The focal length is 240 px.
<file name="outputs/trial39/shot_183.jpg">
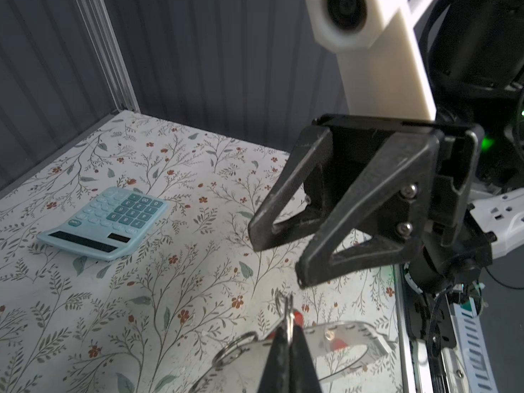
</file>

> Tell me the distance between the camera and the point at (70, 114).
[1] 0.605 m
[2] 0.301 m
[1] 0.605 m
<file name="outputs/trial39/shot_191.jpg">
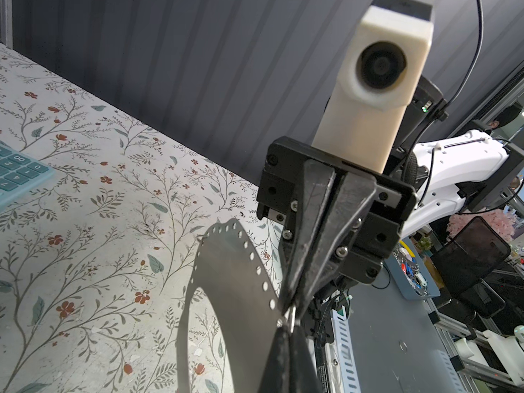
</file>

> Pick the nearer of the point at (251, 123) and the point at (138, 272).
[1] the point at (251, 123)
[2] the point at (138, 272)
[2] the point at (138, 272)
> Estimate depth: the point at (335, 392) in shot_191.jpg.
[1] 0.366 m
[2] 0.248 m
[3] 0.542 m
[1] 0.366 m
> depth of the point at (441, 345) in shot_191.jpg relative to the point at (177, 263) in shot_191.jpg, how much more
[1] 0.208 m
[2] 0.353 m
[1] 0.208 m
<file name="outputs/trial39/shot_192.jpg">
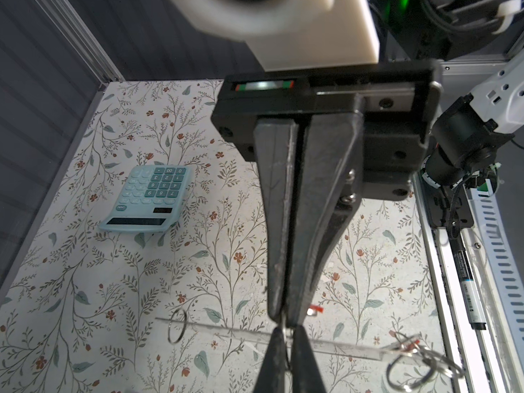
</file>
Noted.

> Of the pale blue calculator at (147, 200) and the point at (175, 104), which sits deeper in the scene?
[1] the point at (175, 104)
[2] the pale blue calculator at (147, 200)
[1] the point at (175, 104)
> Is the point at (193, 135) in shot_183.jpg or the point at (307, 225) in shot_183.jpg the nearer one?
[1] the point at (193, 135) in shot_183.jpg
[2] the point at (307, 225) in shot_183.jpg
[2] the point at (307, 225) in shot_183.jpg
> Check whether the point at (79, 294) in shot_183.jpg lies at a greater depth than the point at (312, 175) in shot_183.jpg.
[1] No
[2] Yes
[2] Yes
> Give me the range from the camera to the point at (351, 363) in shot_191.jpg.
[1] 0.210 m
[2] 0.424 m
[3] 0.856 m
[2] 0.424 m
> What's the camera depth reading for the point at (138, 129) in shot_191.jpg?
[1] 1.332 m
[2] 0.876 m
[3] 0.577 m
[3] 0.577 m
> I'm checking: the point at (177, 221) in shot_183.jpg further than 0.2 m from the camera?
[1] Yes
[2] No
[1] Yes
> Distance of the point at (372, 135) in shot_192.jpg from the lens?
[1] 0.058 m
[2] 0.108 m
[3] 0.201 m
[2] 0.108 m
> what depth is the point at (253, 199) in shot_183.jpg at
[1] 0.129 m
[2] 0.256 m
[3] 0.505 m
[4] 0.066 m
[3] 0.505 m
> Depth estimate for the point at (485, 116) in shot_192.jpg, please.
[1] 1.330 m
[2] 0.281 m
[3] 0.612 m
[2] 0.281 m
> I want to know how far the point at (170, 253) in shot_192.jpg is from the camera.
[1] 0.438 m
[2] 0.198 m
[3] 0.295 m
[1] 0.438 m
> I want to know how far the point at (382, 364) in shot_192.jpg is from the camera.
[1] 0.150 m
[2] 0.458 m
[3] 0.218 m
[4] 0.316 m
[4] 0.316 m
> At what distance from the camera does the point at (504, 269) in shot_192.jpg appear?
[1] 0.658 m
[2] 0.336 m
[2] 0.336 m
